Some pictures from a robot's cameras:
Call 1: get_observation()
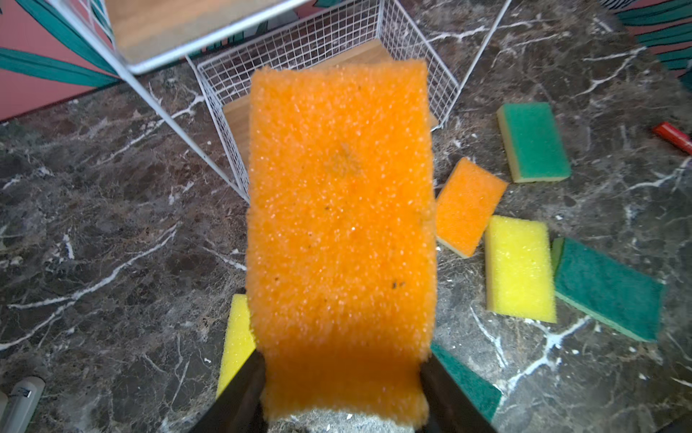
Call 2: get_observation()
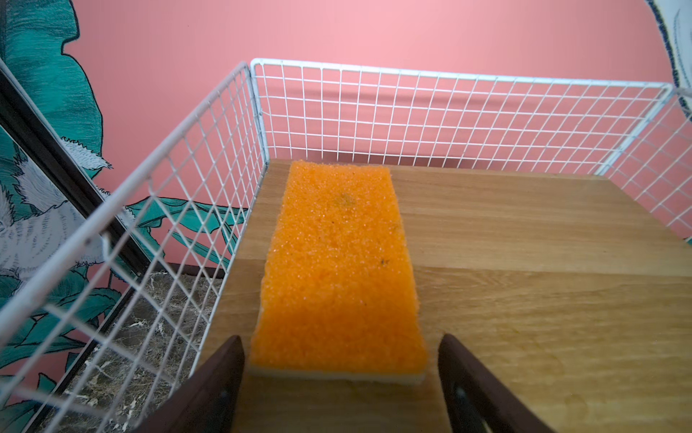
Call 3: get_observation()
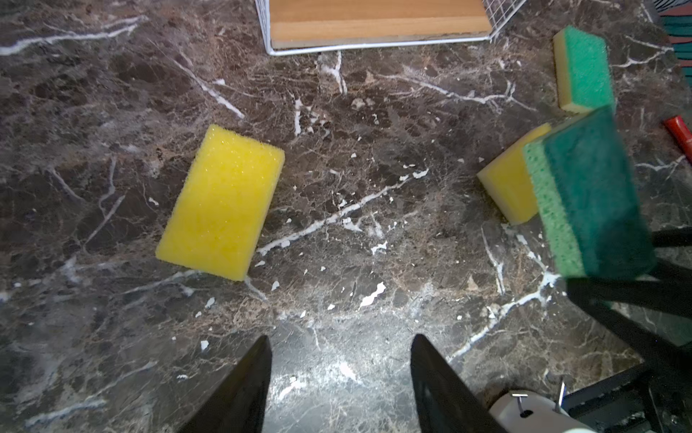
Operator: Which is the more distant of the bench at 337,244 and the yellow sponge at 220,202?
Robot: the bench
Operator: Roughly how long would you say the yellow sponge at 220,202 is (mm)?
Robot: 113 mm
